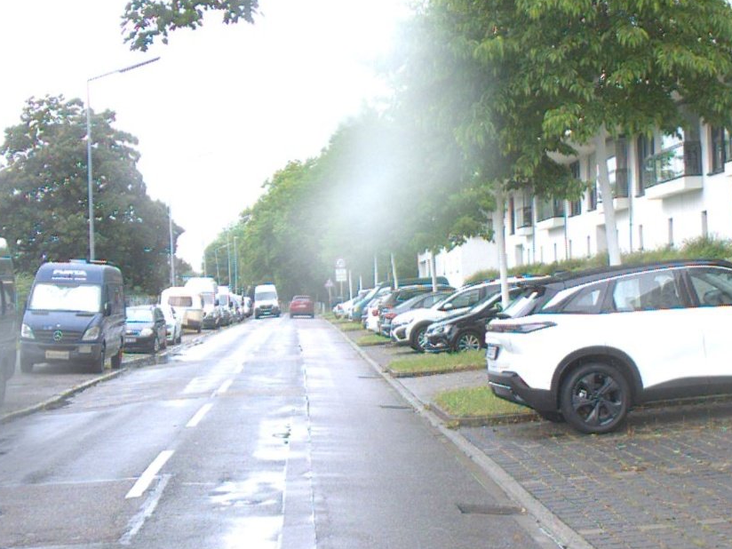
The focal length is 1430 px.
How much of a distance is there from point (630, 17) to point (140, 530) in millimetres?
9737

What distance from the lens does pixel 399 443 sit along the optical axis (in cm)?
1500

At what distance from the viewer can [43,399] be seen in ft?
83.4

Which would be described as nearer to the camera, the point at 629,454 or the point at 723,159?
the point at 629,454

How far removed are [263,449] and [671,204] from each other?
1417 inches

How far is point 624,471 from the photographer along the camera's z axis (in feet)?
38.9

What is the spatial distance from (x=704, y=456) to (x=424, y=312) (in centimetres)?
2435

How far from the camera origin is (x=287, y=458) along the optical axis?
1335cm

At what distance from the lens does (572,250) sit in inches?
2560

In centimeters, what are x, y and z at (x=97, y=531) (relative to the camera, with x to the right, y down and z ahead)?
(-179, 163, 947)

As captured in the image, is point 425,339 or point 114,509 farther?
point 425,339

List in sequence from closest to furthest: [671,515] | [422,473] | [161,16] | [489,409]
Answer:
[671,515] → [422,473] → [161,16] → [489,409]

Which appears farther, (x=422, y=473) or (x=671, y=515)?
(x=422, y=473)

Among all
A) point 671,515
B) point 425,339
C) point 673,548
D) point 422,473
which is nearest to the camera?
point 673,548

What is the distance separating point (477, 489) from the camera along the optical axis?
37.8ft

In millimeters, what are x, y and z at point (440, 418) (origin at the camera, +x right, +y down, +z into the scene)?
(948, 1756, 18291)

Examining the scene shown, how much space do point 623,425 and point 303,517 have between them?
642 cm

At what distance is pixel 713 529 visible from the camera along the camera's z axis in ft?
29.5

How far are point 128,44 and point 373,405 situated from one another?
24.0 feet

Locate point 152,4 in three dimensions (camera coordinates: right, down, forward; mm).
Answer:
(-2224, -2670, 14935)

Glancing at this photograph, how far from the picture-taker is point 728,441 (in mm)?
13212

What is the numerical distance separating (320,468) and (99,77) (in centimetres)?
3487

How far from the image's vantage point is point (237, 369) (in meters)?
30.4
